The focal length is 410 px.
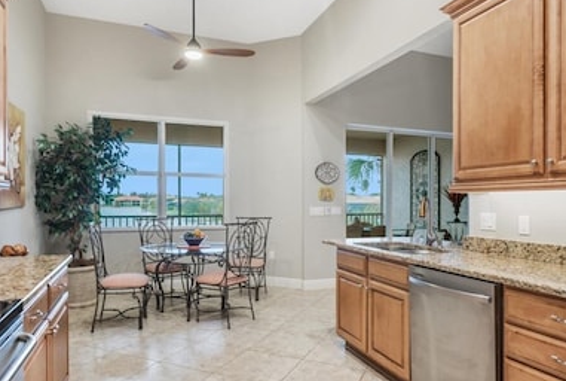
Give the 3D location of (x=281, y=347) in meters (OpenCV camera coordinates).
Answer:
(-0.01, 1.35, 3.56)

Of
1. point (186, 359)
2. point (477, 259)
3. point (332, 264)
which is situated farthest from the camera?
point (332, 264)

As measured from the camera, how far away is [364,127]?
19.7 feet

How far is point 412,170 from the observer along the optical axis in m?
6.52

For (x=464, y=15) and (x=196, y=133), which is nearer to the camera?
(x=464, y=15)

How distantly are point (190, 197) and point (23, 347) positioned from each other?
4.61 metres

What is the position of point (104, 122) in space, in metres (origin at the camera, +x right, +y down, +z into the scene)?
(-2.22, -0.85, 5.11)

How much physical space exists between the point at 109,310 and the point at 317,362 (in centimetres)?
265

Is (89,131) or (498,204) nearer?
(498,204)

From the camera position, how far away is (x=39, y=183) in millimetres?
4674

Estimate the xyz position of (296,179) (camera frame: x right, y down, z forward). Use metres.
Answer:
(0.20, -0.17, 5.73)

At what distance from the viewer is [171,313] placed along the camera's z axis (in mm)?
4669

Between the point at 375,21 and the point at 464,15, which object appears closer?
the point at 464,15

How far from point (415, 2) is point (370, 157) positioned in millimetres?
3230

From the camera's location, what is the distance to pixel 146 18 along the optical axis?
5.31m

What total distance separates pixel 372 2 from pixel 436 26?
1117mm

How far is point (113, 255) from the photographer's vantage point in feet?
18.0

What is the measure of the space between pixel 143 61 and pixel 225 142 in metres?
1.56

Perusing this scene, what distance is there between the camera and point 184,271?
15.5ft

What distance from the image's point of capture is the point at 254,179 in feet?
19.8

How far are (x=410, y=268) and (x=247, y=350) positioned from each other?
1697mm

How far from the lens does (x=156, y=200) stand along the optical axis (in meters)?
5.84

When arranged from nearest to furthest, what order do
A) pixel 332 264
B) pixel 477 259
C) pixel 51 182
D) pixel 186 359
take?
pixel 477 259 < pixel 186 359 < pixel 51 182 < pixel 332 264
